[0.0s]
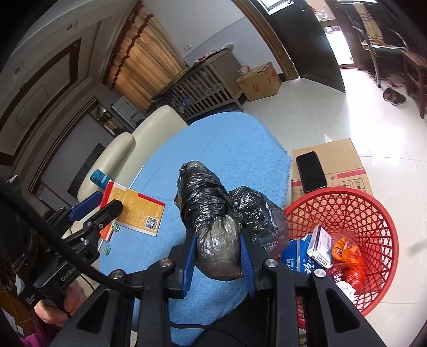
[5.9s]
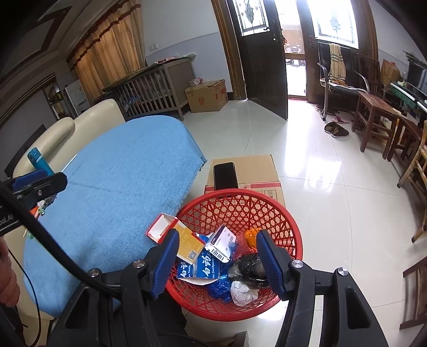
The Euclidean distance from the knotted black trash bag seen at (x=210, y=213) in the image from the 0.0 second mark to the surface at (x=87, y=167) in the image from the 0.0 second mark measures 15.5 feet.
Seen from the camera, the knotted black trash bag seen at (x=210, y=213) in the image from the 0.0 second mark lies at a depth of 0.4 feet.
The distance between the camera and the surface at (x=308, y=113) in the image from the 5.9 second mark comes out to 5.3 feet.
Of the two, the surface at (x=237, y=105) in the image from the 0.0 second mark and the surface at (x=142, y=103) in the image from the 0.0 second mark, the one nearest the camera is the surface at (x=237, y=105) in the image from the 0.0 second mark.
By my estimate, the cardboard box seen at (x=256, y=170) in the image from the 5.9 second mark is 1.7 feet from the camera.
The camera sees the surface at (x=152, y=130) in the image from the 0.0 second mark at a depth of 3.1 feet.
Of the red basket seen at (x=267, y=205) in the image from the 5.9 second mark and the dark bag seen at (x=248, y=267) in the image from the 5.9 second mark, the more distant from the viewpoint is the red basket.
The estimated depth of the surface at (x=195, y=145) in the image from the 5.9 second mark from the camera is 1.4 feet.
